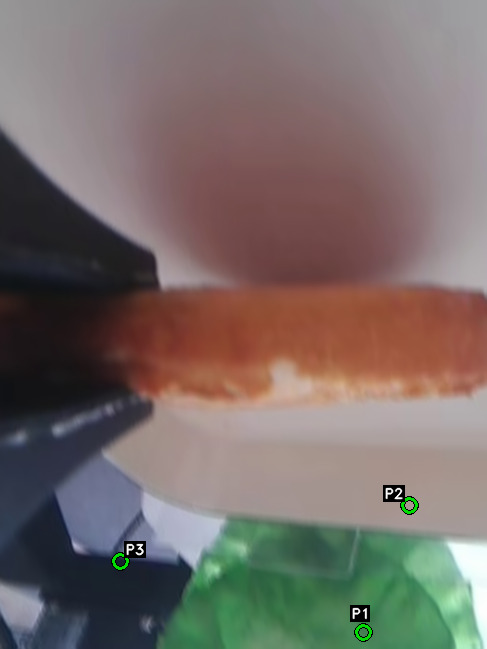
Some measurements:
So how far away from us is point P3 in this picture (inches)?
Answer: 18.4
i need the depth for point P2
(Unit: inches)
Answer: 8.7
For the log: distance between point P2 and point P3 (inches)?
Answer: 11.4
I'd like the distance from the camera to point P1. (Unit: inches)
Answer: 9.9
